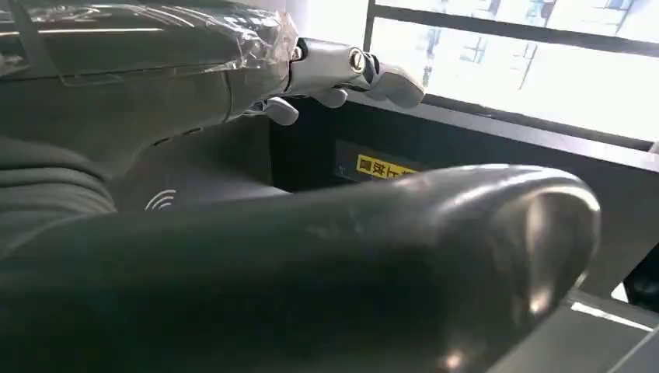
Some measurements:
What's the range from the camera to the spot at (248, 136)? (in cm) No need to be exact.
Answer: 40
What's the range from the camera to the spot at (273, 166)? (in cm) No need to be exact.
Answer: 46
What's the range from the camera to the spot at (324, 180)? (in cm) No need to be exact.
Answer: 43
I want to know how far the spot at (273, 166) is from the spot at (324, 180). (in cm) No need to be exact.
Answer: 8
